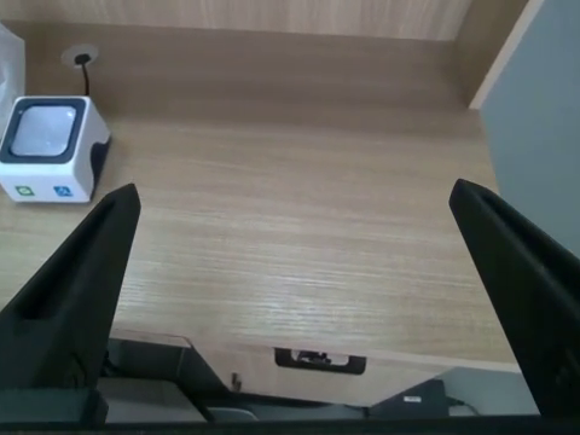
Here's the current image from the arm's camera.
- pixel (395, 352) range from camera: 39.6 cm
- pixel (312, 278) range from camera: 42.7 cm
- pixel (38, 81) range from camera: 55.7 cm
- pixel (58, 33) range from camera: 61.6 cm
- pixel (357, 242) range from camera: 45.4 cm
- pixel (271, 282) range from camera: 42.2 cm
